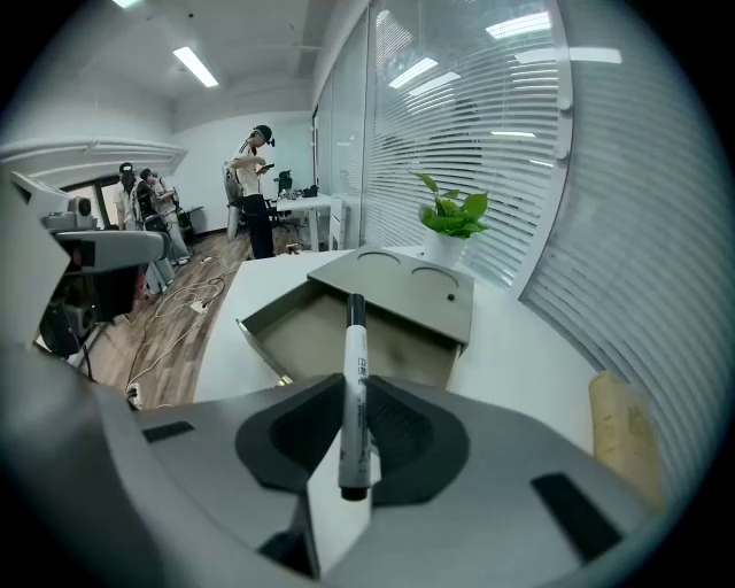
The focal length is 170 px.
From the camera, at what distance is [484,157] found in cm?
33.3

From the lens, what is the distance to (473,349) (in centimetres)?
22.0

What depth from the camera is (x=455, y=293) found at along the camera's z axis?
0.806 ft

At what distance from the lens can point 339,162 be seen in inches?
56.73

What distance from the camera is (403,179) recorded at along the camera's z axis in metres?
0.687

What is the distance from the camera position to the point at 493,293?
0.349 meters

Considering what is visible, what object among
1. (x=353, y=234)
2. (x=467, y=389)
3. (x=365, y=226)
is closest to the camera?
(x=467, y=389)

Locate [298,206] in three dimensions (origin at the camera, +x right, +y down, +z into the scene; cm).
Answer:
(-53.9, -75.3, 134.9)

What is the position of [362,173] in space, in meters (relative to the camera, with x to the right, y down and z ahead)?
(0.010, -0.795, 1.016)

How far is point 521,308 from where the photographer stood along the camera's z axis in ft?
0.995

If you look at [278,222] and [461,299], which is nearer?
[461,299]

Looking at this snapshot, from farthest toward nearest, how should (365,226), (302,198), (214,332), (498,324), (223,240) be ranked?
(223,240) > (302,198) > (365,226) > (498,324) > (214,332)

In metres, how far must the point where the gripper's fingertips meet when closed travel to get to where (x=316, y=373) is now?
0.093

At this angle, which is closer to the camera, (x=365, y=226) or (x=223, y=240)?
(x=365, y=226)

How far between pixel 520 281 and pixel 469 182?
0.313 meters

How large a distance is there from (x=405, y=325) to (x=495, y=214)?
394 millimetres

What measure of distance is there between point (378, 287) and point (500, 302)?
0.950ft

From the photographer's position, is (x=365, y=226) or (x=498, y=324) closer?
(x=498, y=324)

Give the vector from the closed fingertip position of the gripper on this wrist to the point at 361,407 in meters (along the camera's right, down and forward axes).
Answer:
(0.007, 0.022, -0.004)

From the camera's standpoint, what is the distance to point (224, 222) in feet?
9.343

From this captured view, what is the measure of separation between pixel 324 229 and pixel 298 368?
215.0 centimetres

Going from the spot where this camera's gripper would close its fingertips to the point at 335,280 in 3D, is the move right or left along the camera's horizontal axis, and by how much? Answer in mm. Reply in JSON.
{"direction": "left", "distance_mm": 30}

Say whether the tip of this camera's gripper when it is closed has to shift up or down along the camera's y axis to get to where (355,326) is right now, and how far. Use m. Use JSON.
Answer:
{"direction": "up", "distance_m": 0.027}

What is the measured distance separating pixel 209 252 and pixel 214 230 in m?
1.110

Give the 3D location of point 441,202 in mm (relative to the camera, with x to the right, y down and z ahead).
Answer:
(190, -214, 359)

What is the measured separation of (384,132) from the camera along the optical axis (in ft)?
2.359

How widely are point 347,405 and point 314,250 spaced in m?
1.642
